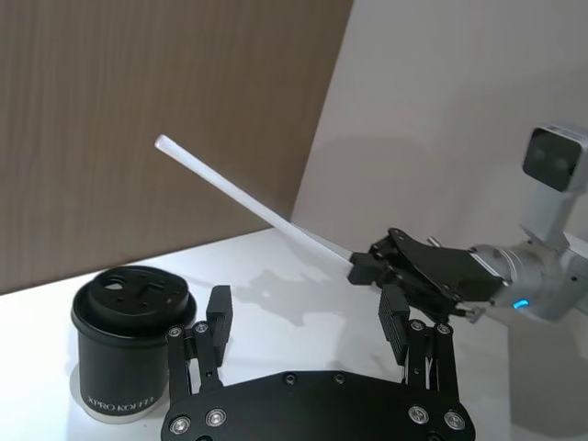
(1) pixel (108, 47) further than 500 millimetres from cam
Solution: No
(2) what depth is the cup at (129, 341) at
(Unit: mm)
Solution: Around 250 millimetres
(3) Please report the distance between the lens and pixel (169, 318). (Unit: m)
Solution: Around 0.271 metres
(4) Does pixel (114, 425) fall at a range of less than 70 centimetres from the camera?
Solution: Yes
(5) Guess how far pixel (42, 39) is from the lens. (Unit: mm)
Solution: Around 326 millimetres
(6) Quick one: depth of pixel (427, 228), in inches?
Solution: Around 29.4 inches
